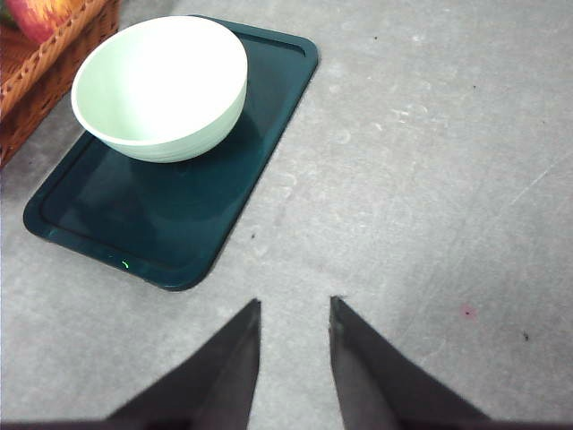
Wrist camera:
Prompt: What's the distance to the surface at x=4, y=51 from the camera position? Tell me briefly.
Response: The distance between the lens and the surface at x=4, y=51 is 0.407 meters.

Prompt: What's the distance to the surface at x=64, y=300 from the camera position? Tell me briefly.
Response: The distance between the lens and the surface at x=64, y=300 is 0.292 meters.

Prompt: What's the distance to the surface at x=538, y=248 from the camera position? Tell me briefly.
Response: The distance between the lens and the surface at x=538, y=248 is 0.288 meters.

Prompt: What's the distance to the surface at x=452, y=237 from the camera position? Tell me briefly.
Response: The distance between the lens and the surface at x=452, y=237 is 0.296 meters.

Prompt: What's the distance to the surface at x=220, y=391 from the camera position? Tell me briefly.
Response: The distance between the lens and the surface at x=220, y=391 is 0.077 meters.

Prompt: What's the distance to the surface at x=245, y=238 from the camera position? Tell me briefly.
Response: The distance between the lens and the surface at x=245, y=238 is 0.306 meters.

